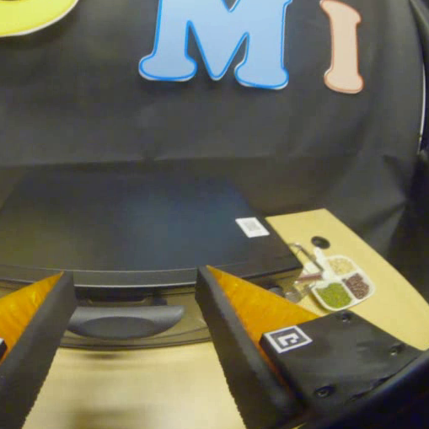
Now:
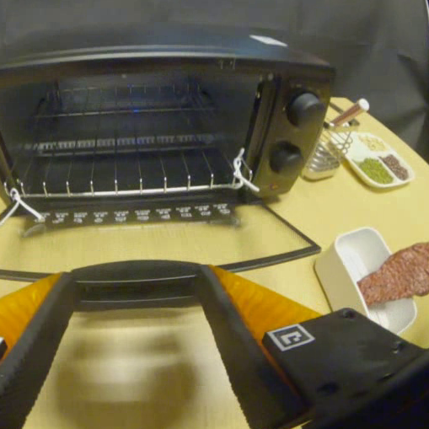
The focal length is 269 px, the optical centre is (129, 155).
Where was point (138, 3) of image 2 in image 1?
[132, 132]
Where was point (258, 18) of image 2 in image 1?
[247, 146]
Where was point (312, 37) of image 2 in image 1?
[299, 158]
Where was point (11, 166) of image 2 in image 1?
hidden
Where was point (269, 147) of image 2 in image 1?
hidden
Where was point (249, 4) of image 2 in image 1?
[241, 130]
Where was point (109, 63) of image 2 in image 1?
[105, 289]
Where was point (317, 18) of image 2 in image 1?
[307, 135]
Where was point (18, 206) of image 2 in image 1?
hidden
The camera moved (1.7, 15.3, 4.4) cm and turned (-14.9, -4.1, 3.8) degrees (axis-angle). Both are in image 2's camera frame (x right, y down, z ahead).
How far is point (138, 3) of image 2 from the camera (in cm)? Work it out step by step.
Same point in image 1: (132, 132)
Lens distortion: too large to triangulate
Depth ~ 45.9 cm
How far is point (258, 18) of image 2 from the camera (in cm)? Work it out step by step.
Same point in image 1: (247, 146)
Lens distortion: too large to triangulate
Depth ~ 47.7 cm
